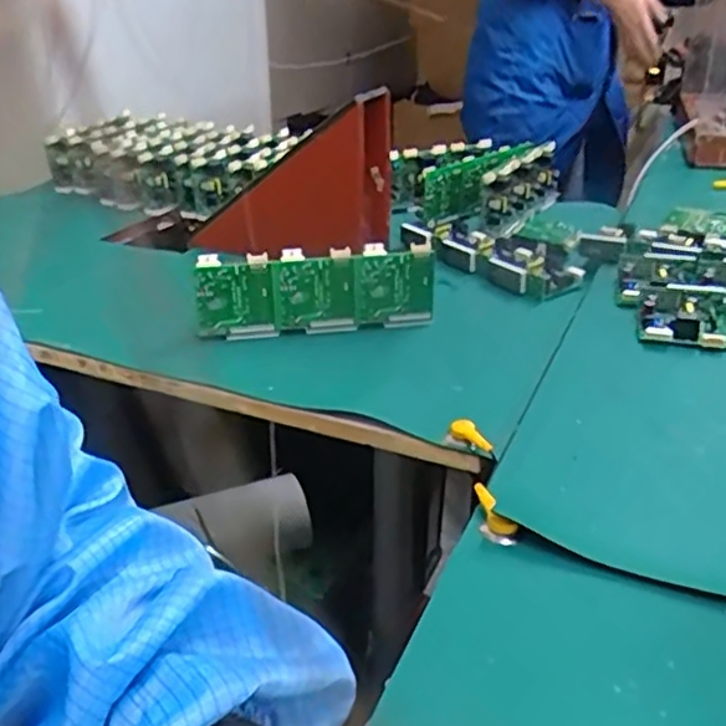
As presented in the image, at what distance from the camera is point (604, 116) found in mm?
1748

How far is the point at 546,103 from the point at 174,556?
4.890 feet

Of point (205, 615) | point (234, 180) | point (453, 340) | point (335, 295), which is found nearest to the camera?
point (205, 615)

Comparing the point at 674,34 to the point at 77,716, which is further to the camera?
the point at 674,34

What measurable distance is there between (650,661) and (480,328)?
0.432 m

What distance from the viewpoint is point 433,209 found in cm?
90.6

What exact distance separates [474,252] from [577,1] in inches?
38.06

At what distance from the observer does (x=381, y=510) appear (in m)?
0.689

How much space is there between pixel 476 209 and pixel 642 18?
797mm

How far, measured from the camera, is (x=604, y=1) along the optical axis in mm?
1438

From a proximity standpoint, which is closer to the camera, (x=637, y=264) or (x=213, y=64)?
(x=637, y=264)

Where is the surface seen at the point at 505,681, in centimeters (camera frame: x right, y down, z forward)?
(6.2, 13.8, 32.5)

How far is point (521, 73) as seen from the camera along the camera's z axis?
5.129ft

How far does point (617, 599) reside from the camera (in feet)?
1.193

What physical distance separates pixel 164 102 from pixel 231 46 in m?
0.189

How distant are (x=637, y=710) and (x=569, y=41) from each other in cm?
150.9

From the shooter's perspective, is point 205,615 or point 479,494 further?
point 479,494

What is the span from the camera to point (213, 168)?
948 millimetres

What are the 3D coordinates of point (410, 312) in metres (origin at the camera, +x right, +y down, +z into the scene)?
(0.043, -0.045, 0.675)

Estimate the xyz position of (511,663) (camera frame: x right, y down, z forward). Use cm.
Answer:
(6.6, 13.3, 33.2)

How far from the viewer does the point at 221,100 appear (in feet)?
5.303

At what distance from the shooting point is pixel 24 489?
26.0 centimetres

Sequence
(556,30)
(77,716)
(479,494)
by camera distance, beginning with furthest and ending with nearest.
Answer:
(556,30)
(479,494)
(77,716)
